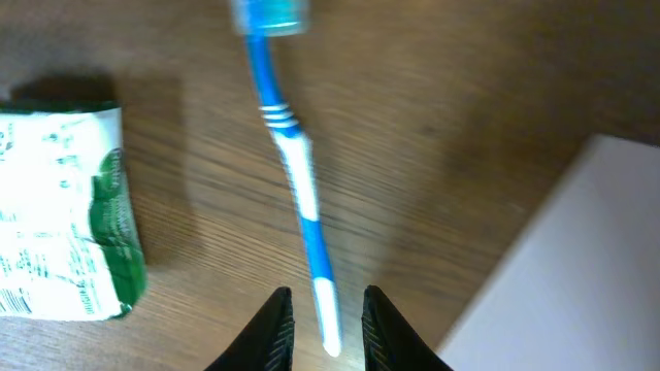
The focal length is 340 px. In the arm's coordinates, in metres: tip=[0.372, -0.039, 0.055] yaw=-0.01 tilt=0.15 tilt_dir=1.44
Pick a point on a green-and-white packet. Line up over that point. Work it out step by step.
Green-and-white packet: at (72, 261)
Going straight down, the gripper lands at: (326, 216)
Gap right in the image: about -0.098 m
Gap up in the image: about -0.006 m
Image right, in the arm's axes = (cos(yaw), sin(yaw)) = (cos(-0.01), sin(-0.01)) = (1.000, -0.010)
Image up, in the arm's axes = (-sin(yaw), cos(yaw)) = (0.010, 1.000)
Move = gap right * image right + gap up * image up = -0.098 * (1.000, -0.010) + (-0.006) * (0.010, 1.000) = (-0.098, -0.005) m
New position = tip + move = (0.372, -0.039) + (-0.098, -0.005) = (0.274, -0.044) m
Length of the move = sqrt((-0.098)^2 + (-0.005)^2) = 0.098 m
Lined up already (within 0.02 m)? 0.098 >= 0.02, so no
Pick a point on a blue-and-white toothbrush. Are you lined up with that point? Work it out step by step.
Blue-and-white toothbrush: at (266, 17)
Going straight down, the gripper lands at: (326, 216)
Gap right in the image: about -0.023 m
Gap up in the image: about 0.083 m
Image right, in the arm's axes = (cos(yaw), sin(yaw)) = (cos(-0.01), sin(-0.01)) = (1.000, -0.010)
Image up, in the arm's axes = (-sin(yaw), cos(yaw)) = (0.010, 1.000)
Move = gap right * image right + gap up * image up = -0.023 * (1.000, -0.010) + 0.083 * (0.010, 1.000) = (-0.022, 0.083) m
New position = tip + move = (0.372, -0.039) + (-0.022, 0.083) = (0.350, 0.044) m
Length of the move = sqrt((-0.022)^2 + 0.083^2) = 0.086 m
Lined up (within 0.02 m)? 0.086 >= 0.02, so no
